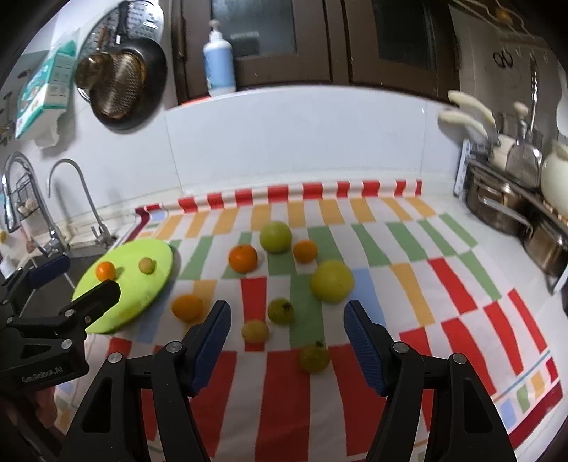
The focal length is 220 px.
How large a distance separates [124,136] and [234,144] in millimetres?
283

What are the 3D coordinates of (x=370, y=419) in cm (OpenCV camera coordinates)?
(7.2, 15.2, 13.4)

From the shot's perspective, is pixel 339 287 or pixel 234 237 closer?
pixel 339 287

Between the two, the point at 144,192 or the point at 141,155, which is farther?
the point at 144,192

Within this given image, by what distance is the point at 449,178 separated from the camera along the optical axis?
1.520ft

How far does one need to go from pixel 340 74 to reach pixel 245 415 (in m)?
0.610

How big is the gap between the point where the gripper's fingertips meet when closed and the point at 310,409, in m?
0.112

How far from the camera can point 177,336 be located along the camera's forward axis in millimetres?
219

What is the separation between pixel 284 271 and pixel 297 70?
0.435 metres

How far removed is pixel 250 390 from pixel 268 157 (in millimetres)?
418

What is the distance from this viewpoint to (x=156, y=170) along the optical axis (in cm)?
42.9

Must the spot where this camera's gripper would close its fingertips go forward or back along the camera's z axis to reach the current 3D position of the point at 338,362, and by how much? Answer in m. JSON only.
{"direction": "forward", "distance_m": 0.059}

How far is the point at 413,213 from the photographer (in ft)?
1.327

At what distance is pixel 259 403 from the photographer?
15.9 cm

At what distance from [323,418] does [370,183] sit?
0.450m

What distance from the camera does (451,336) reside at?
0.184m

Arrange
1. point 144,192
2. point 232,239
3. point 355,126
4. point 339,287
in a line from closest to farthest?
point 339,287 < point 232,239 < point 355,126 < point 144,192

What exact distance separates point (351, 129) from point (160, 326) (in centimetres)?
49.0

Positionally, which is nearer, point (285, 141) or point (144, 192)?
point (285, 141)

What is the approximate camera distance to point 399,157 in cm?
44.1

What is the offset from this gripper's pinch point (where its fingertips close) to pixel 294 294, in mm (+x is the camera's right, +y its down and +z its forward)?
(7, 25, 136)

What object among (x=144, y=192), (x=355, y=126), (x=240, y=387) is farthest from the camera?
(x=144, y=192)

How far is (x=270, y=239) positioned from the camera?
0.317 m

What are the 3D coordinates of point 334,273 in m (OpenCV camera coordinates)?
(0.051, 0.032, 0.231)

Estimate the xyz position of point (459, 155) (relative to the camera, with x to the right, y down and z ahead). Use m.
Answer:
(0.473, -0.244, 0.425)

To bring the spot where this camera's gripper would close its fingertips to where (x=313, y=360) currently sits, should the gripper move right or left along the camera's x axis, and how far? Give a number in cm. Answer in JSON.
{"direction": "right", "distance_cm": 2.2}

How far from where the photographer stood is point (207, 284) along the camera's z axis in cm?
28.9
